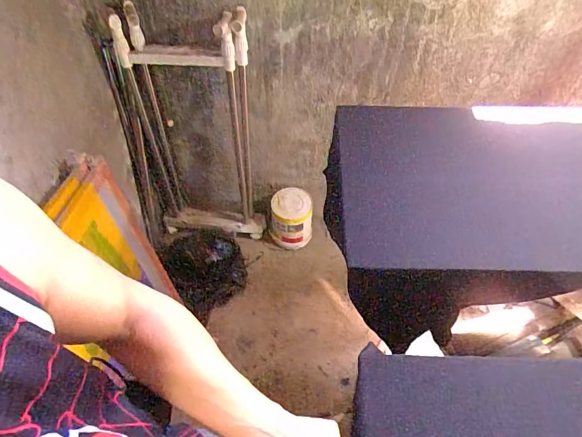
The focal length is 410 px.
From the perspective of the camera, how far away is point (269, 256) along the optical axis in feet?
5.768

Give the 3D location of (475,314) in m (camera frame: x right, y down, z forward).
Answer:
(0.628, 0.327, 1.383)

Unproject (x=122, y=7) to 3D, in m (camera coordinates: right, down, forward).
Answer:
(-0.440, -0.553, 1.063)

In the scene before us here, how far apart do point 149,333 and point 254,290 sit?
1.265m

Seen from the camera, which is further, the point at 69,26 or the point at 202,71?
the point at 202,71

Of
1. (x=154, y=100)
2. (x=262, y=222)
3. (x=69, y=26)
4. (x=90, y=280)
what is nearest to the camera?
(x=90, y=280)

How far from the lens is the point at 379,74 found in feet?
4.365

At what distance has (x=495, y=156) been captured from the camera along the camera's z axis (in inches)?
37.58

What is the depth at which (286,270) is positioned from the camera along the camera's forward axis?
1.739m

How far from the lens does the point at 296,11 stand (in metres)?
1.141

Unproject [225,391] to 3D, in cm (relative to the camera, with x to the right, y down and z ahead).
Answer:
(-7.5, 19.8, 46.6)

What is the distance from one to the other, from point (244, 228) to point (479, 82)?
1043 millimetres

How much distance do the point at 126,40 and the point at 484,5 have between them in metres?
1.022

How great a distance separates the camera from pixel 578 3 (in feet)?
3.896

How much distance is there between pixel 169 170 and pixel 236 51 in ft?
2.030

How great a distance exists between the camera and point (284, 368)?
1.503m

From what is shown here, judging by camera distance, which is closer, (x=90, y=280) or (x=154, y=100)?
(x=90, y=280)

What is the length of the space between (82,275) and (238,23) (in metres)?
0.902

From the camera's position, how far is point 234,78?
1238 mm

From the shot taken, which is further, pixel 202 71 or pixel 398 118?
pixel 202 71

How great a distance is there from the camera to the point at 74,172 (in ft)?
3.230

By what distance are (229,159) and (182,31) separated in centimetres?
53.2

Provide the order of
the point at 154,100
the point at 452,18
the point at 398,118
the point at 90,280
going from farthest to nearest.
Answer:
the point at 154,100 > the point at 452,18 > the point at 398,118 > the point at 90,280
